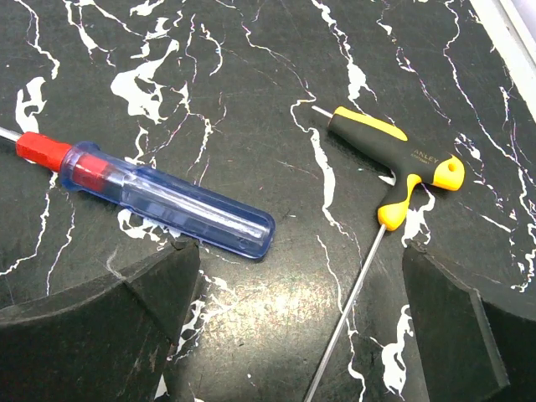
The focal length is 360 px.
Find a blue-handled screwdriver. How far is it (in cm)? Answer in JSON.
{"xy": [171, 201], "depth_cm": 16.0}
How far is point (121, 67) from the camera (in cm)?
20.3
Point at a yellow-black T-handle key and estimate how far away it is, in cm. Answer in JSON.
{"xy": [401, 163], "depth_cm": 19.2}
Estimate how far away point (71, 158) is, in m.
0.155
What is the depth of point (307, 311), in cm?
16.7
